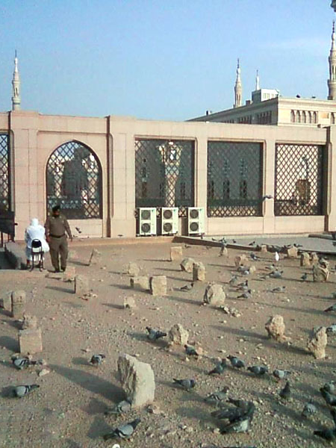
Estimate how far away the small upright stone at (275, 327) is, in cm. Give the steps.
Edges: (276, 314), (276, 340)
Physical size ≈ 27.1 cm
Apparent size = 340 - 314 = 26 px
Focal length ≈ 530 px
Depth = focal length × physical size / apparent size = 530 × 27.1 / 26 = 552.4 cm
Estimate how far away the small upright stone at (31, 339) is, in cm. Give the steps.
Edges: (30, 328), (30, 354)
Physical size ≈ 25.4 cm
Apparent size = 354 - 328 = 26 px
Depth = focal length × physical size / apparent size = 530 × 25.4 / 26 = 517.8 cm
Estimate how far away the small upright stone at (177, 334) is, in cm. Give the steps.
Edges: (178, 323), (178, 344)
Physical size ≈ 21.2 cm
Apparent size = 344 - 323 = 21 px
Depth = focal length × physical size / apparent size = 530 × 21.2 / 21 = 535.0 cm
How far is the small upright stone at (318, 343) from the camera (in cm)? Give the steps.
Edges: (321, 326), (317, 359)
Physical size ≈ 31.8 cm
Apparent size = √((321 - 317)² + (359 - 326)²) = 33 px
Depth = focal length × physical size / apparent size = 530 × 31.8 / 33 = 510.7 cm
